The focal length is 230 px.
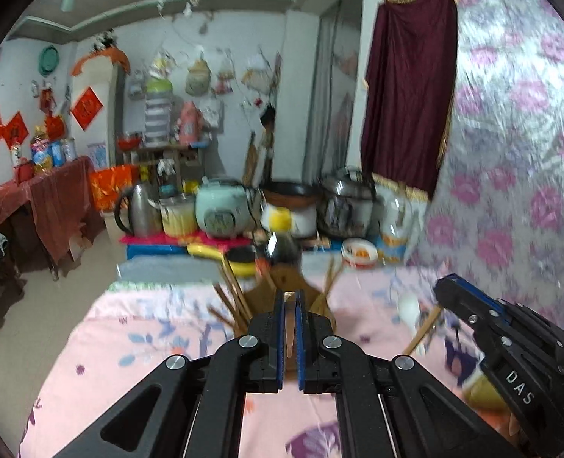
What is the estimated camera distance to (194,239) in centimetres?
86.9

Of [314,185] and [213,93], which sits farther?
[213,93]

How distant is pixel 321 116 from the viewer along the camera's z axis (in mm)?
2054

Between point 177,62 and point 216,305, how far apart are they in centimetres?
234.0

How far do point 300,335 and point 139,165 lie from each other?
2.077 metres

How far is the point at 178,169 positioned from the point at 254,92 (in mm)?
1044

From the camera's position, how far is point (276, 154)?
2.154m

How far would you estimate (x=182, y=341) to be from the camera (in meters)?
0.398

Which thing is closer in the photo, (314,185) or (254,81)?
(314,185)

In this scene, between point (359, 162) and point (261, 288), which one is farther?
point (359, 162)

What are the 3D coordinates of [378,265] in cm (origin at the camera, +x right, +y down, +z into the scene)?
(31.2, 11.7, 70.1)

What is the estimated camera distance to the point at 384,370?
0.215 ft

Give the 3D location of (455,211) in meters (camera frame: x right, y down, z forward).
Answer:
(0.516, -0.057, 0.553)

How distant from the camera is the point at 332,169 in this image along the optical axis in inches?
89.65

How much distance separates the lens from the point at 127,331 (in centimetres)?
38.8

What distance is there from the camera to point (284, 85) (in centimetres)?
186.1

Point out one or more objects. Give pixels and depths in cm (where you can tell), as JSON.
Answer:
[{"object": "dark sauce bottle", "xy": [282, 245], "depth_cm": 34.8}, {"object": "wooden chopstick", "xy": [289, 336]}, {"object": "kettle", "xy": [138, 211], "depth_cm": 81.5}, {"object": "wooden slatted utensil holder", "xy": [244, 306], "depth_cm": 33.0}]

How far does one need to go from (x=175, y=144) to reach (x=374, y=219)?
165.0 centimetres
